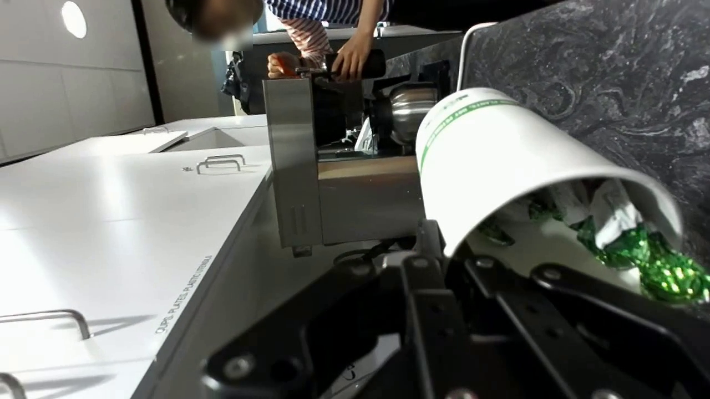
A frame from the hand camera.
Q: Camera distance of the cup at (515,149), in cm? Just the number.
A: 14.9
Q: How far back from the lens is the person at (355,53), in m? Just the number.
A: 1.030
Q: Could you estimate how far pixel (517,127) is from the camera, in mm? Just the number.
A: 164
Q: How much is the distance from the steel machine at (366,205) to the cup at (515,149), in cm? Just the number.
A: 79.7
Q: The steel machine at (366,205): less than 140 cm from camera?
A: Yes
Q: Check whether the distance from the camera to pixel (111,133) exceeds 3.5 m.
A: No
